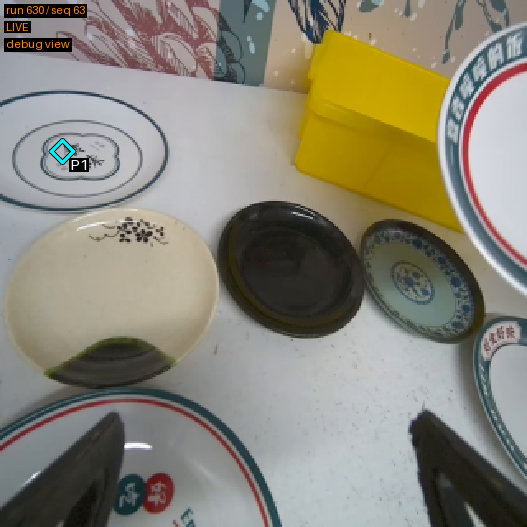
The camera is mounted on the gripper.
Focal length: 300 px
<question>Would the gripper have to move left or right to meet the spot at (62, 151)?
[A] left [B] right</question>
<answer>A</answer>
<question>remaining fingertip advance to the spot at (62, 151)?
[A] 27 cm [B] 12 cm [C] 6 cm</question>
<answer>A</answer>
